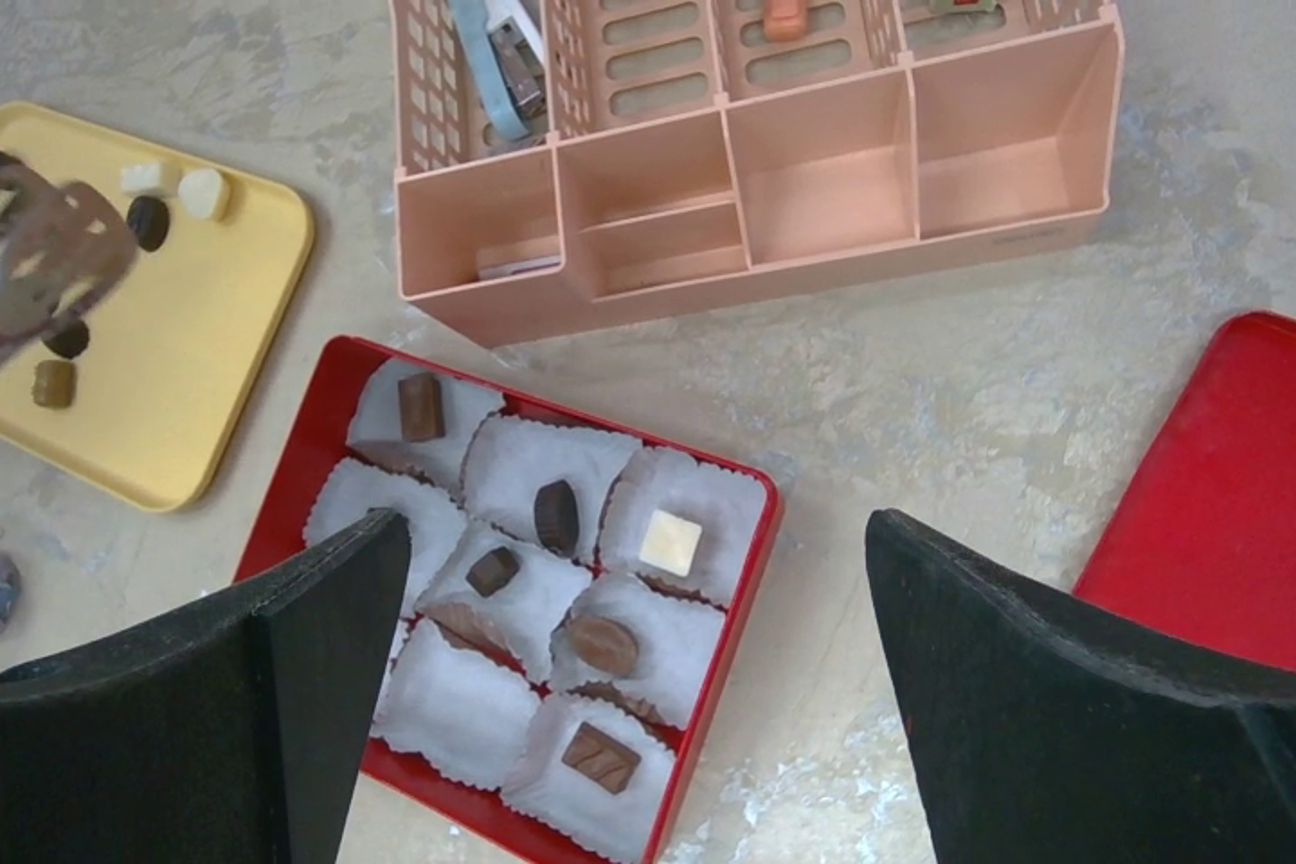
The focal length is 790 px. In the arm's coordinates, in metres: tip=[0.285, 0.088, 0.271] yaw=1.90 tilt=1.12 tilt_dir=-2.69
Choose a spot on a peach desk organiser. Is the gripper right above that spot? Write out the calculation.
Peach desk organiser: at (765, 180)
Where the gripper would land: (753, 572)
Gap right in the picture ≈ 0.010 m
Gap up in the picture ≈ 0.203 m
Picture right, in the arm's axes = (cos(yaw), sin(yaw)) = (cos(1.90), sin(1.90)) = (-0.323, 0.946)
Picture up, in the arm's axes = (-sin(yaw), cos(yaw)) = (-0.946, -0.323)
Move = gap right × picture right + gap up × picture up = 0.010 × (-0.323, 0.946) + 0.203 × (-0.946, -0.323) = (-0.195, -0.056) m
Goal = tip + move = (0.285, 0.088) + (-0.195, -0.056) = (0.090, 0.032) m
Distance to move = √((-0.195)² + (-0.056)²) = 0.203 m
Lined up (within 0.02 m)? 0.203 ≥ 0.02, so no
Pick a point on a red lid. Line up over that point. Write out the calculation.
Red lid: at (1271, 486)
Where the gripper would land: (753, 572)
Gap right in the picture ≈ 0.229 m
Gap up in the picture ≈ 0.036 m
Picture right, in the arm's axes = (cos(yaw), sin(yaw)) = (cos(1.90), sin(1.90)) = (-0.323, 0.946)
Picture up, in the arm's axes = (-sin(yaw), cos(yaw)) = (-0.946, -0.323)
Move = gap right × picture right + gap up × picture up = 0.229 × (-0.323, 0.946) + 0.036 × (-0.946, -0.323) = (-0.108, 0.205) m
Goal = tip + move = (0.285, 0.088) + (-0.108, 0.205) = (0.177, 0.293) m
Distance to move = √((-0.108)² + 0.205²) = 0.232 m
Already lined up (within 0.02 m)? 0.232 ≥ 0.02, so no
